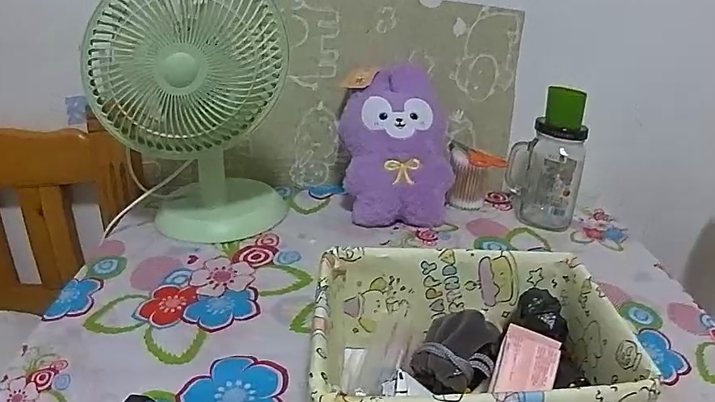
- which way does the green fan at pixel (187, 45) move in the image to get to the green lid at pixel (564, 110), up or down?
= down
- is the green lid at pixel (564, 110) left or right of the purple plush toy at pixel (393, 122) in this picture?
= right
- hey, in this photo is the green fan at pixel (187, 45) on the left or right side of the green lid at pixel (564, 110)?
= left
